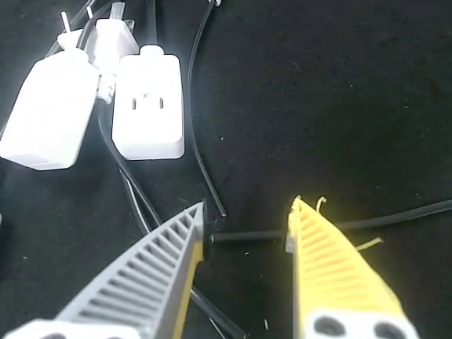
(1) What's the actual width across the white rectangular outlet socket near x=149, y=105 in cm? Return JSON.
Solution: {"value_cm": 3.1}
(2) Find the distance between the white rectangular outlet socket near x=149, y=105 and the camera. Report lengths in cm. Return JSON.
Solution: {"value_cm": 16.3}
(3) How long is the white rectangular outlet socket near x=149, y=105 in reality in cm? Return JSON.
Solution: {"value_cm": 5.8}
